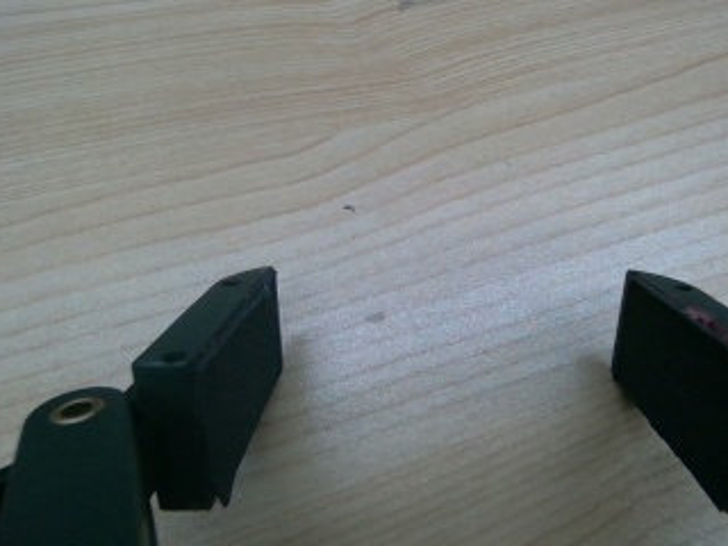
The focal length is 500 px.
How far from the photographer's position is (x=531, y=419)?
0.335 feet

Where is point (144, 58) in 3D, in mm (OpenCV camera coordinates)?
(-69, -68, 161)

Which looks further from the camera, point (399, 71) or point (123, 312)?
point (399, 71)

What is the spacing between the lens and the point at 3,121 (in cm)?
15.1

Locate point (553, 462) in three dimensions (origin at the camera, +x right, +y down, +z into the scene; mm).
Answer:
(39, 39, 98)

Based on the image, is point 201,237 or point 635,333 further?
point 201,237

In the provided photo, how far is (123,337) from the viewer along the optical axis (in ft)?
0.38

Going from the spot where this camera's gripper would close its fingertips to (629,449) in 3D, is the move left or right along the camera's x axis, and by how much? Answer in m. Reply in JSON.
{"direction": "right", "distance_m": 0.037}

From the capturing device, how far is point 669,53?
0.494 ft

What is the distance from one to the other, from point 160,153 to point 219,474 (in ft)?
0.33

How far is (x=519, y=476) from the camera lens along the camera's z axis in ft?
0.32

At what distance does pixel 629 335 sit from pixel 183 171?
11.7cm

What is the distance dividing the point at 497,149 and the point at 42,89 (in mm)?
138

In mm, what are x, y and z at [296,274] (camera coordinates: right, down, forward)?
(-16, 0, 122)

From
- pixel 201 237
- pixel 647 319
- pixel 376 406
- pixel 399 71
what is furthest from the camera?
pixel 399 71

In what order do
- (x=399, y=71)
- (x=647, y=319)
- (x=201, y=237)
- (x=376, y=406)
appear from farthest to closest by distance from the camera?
(x=399, y=71), (x=201, y=237), (x=376, y=406), (x=647, y=319)

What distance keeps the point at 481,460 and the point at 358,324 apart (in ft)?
0.13

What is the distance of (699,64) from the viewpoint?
0.483 feet

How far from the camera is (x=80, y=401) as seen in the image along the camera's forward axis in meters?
0.07

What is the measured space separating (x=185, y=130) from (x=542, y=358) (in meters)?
0.12

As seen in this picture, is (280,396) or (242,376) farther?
(280,396)

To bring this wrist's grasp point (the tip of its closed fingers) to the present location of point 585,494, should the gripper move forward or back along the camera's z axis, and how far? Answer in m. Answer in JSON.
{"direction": "back", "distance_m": 0.018}

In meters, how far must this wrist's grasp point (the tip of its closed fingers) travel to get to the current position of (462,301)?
0.006

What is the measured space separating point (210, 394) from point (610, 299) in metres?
0.09

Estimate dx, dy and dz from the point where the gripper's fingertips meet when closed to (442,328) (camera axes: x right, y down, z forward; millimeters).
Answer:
(0, 5, 0)

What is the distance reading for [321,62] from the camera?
0.513 ft

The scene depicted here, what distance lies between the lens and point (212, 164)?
13.9cm
